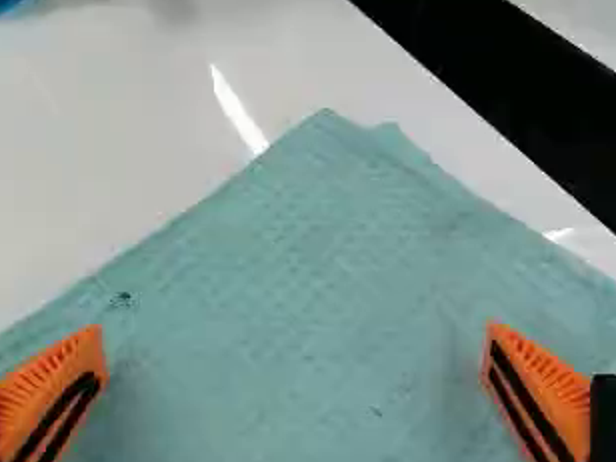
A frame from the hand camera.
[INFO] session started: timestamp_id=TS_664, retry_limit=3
(1) Given the green towel at 301,395 and the spot at pixel 167,19, return the one farther from the camera.
Solution: spot at pixel 167,19
(2) I'm checking: the spot at pixel 319,7 further than 60 centimetres from the camera?
Solution: no
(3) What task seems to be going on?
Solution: Handling or folding a cloth
(4) What's the range from the camera to the spot at pixel 529,323, in cm? Just the number.
Solution: 19.7
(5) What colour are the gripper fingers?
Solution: The gripper fingers are orange and black.
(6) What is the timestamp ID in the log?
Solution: The timestamp ID is TS_664.
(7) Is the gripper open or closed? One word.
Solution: Open
